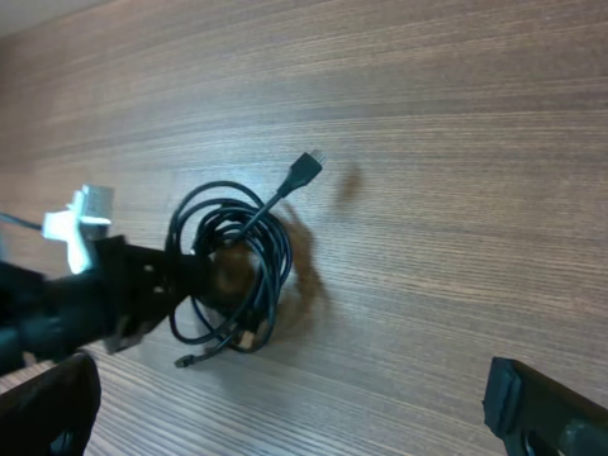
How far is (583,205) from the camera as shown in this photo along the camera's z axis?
28.7cm

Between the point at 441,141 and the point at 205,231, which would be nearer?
the point at 441,141

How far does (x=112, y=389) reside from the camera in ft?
1.51

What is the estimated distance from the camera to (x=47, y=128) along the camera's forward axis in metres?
0.65

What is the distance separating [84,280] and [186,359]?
0.16m

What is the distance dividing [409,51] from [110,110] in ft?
1.38

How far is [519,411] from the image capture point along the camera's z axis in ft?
0.28

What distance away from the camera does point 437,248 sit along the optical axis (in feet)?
1.07

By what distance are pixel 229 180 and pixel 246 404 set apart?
22.5 cm

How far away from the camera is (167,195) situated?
0.48 m

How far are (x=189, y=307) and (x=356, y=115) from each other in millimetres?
259

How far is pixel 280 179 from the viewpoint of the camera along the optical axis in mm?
412

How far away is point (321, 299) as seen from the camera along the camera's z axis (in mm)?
364

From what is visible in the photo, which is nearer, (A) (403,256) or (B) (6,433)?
(B) (6,433)

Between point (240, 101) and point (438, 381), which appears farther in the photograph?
point (240, 101)

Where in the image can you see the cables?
[233,271]

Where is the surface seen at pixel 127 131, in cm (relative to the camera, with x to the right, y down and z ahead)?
(-23.8, -13.1, 54.8)

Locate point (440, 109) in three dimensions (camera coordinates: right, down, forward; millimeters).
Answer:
(116, -101, 350)
